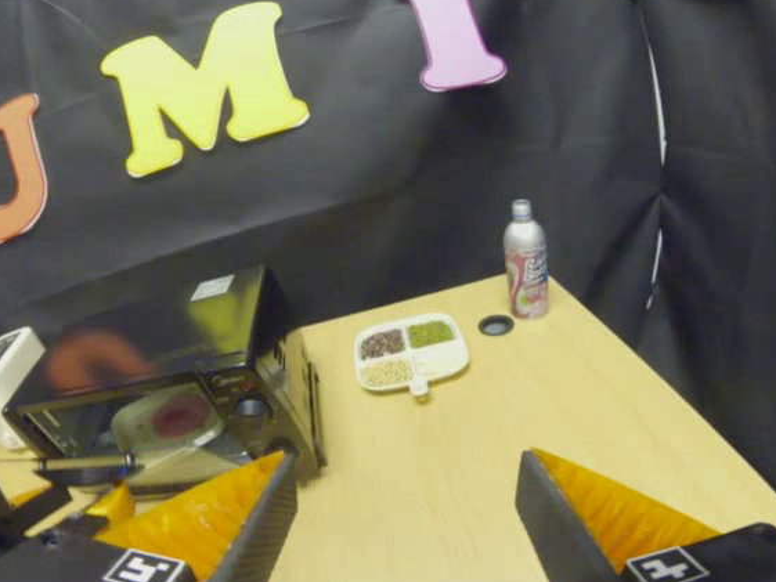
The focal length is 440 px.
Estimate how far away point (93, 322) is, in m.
0.525
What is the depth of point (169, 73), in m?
0.623
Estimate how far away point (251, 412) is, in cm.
37.2
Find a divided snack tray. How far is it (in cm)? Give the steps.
Pixel: (397, 365)
Opposite edges: (356, 367), (466, 345)
Size in the image = sqrt((466 - 356)^2 + (367 - 345)^2) = 112 px
Physical size: about 15.8 cm
Distance = focal length * physical size / size in the image = 440 * 15.8 / 112 = 62.1 cm
